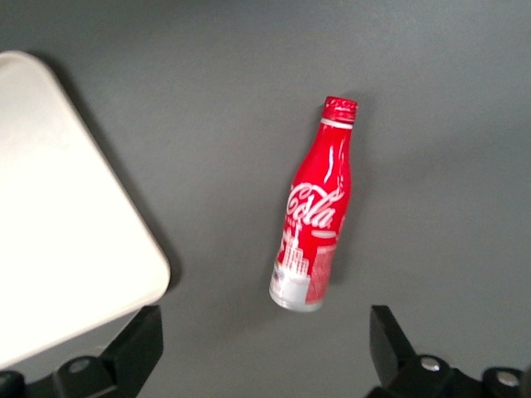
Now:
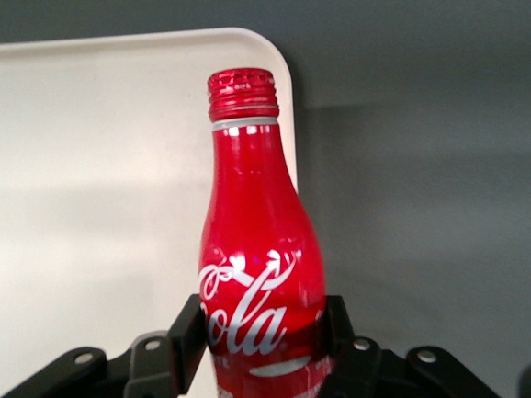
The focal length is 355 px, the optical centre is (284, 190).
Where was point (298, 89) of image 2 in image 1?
[55, 74]
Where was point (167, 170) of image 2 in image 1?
[11, 158]
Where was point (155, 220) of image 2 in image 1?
[21, 191]
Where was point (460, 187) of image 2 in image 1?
[181, 90]
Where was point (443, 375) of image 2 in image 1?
on the gripper
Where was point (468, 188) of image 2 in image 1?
[186, 89]
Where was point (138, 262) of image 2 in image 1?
[25, 220]
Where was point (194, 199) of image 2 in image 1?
[35, 168]
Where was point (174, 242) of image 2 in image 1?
[38, 199]
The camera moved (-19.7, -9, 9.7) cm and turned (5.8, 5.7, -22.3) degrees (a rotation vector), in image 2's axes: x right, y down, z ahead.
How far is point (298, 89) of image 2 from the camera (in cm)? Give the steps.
Same point in image 1: (55, 74)
Lens distortion: small
Without the rotation = (55, 74) rotated by (-5.8, -5.7, 22.3) degrees = (71, 20)
Shift in x = 71 - 298 = -227 px
Pixels from centre = 71 - 284 = -213 px
Depth = (focal length × move right - pixels from centre × move ahead) / shift = (355 × (-19.7) - (-213) × 9.7) / (-227) = (-6993.5 - (-2066.1)) / (-227) = -4927.4 / (-227) = 21.7 cm
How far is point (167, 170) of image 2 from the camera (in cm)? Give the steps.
Same point in image 1: (11, 158)
Lens distortion: small
Without the rotation = (11, 158) rotated by (-5.8, -5.7, 22.3) degrees = (-14, 77)
Shift in x = -14 - 167 = -181 px
Pixels from centre = -14 - 284 = -298 px
Depth = (focal length × move right - pixels from centre × move ahead) / shift = (355 × (-19.7) - (-298) × 9.7) / (-181) = (-6993.5 - (-2890.6)) / (-181) = -4102.9 / (-181) = 22.7 cm
